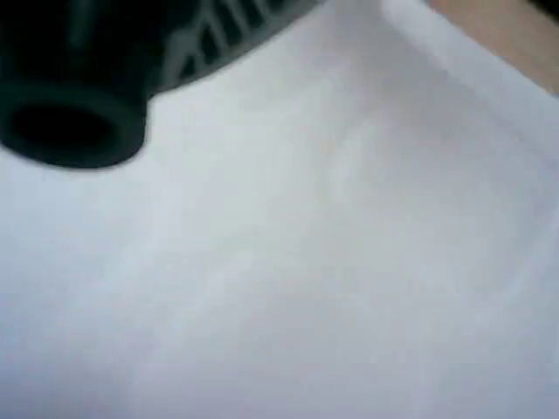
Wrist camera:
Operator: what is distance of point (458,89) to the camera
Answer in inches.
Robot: Around 7.8 inches.
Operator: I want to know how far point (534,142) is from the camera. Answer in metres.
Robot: Around 0.207 metres.
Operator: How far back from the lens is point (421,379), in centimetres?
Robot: Around 25.8 centimetres.
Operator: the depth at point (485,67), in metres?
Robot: Around 0.194 metres.
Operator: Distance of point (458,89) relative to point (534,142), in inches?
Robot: Around 2.0 inches.
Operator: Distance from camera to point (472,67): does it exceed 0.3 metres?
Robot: No.
